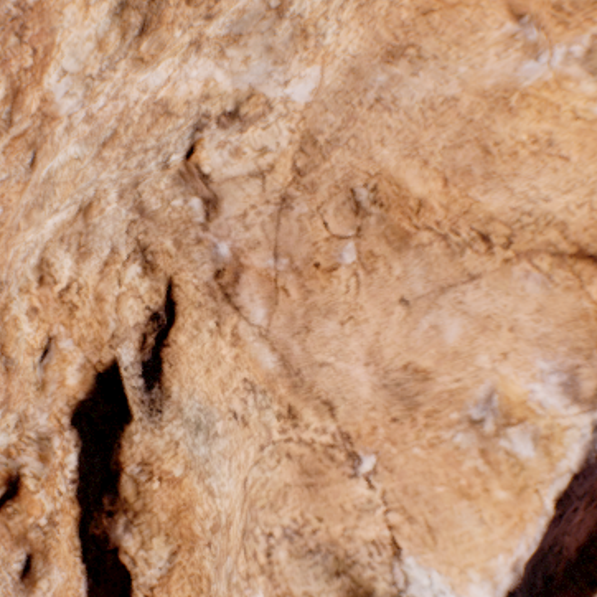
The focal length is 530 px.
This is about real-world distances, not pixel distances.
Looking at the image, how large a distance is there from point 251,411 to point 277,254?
4725 mm

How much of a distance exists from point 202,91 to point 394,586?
16437 millimetres

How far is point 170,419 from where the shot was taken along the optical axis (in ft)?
47.8

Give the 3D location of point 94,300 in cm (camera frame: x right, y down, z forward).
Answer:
(-615, 11, 1537)

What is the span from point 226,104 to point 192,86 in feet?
6.66

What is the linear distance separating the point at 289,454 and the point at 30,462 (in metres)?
8.59

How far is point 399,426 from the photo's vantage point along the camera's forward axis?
11.0m

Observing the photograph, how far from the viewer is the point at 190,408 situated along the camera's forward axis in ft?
46.6

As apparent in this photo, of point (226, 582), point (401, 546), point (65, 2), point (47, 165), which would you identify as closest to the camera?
point (401, 546)

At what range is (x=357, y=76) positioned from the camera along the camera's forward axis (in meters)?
16.6

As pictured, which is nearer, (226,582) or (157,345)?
(226,582)

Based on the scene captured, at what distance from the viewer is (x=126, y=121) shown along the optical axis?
2095 cm

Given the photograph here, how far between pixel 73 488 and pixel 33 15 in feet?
82.3

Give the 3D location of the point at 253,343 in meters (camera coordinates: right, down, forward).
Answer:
(-1.19, 1.20, 13.26)

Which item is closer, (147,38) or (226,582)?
(226,582)

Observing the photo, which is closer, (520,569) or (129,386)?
(520,569)

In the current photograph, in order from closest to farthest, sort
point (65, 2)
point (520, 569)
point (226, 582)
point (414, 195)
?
point (520, 569) < point (226, 582) < point (414, 195) < point (65, 2)

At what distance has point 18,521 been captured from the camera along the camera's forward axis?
1418 cm

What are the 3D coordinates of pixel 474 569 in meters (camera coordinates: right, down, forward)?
(3.13, 4.91, 9.34)

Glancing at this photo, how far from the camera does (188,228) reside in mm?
15490

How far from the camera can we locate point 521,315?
40.4 ft

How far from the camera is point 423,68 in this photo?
52.3 ft

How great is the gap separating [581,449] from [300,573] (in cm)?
584
